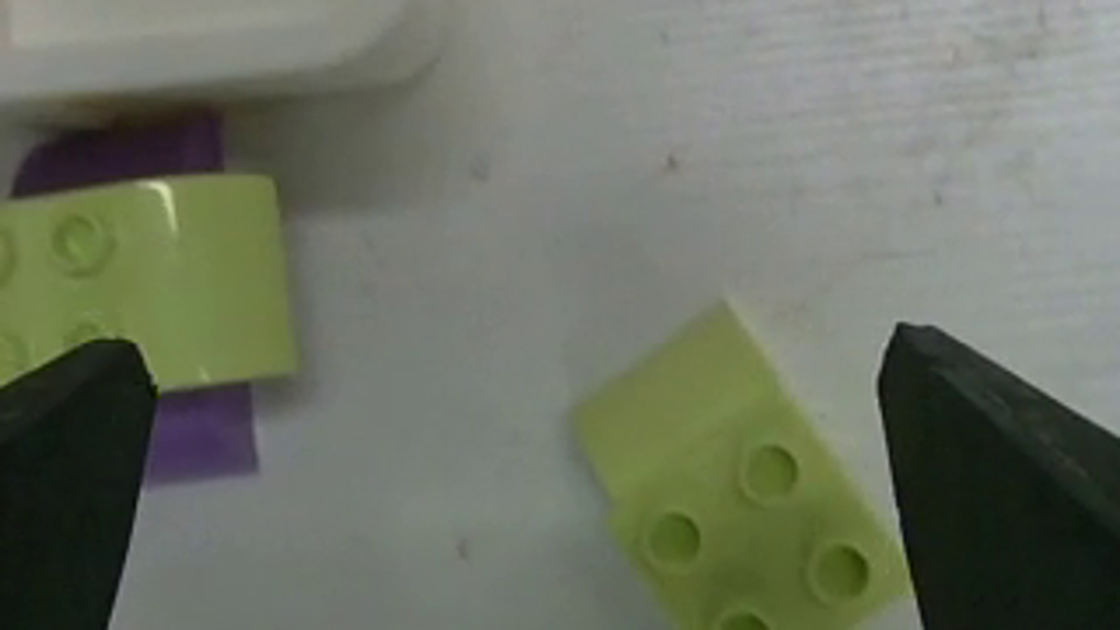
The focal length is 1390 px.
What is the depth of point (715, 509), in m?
0.188
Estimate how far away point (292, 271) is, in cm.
24.1
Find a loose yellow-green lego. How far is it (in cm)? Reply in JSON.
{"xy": [747, 502], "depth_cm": 18.7}
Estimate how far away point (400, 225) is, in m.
0.239
